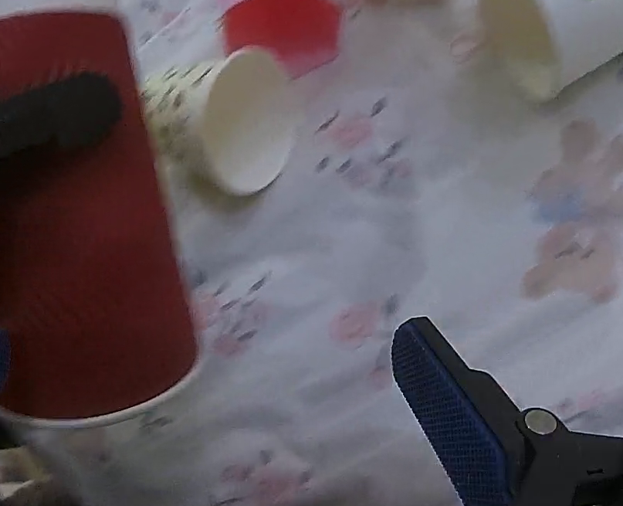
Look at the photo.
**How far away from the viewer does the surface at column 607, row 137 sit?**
The surface at column 607, row 137 sits about 17.8 cm away.

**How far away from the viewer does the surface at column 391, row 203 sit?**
The surface at column 391, row 203 sits about 22.0 cm away.

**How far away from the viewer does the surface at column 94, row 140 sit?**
The surface at column 94, row 140 sits about 10.8 cm away.

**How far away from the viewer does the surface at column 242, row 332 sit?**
The surface at column 242, row 332 sits about 23.3 cm away.

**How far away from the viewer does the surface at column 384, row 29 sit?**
The surface at column 384, row 29 sits about 23.9 cm away.

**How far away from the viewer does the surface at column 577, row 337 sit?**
The surface at column 577, row 337 sits about 16.6 cm away.

